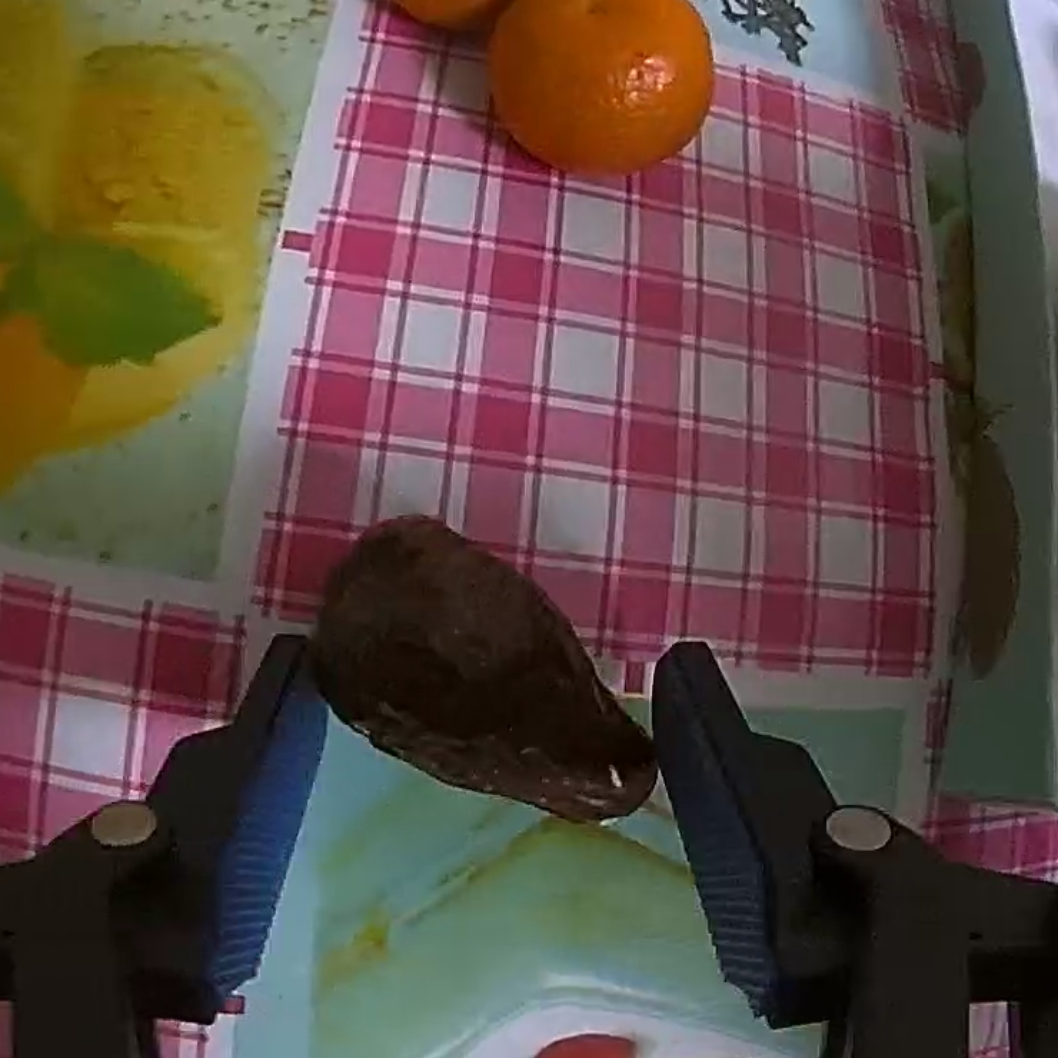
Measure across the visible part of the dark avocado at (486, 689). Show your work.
Real size ≈ 2.7 cm
Edges: (435, 778), (544, 590)
Apparent size = √((544 - 435)² + (778 - 590)²) = 217 px
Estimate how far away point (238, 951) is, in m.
0.070
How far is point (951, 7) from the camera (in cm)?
19.4
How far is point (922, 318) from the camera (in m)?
0.165
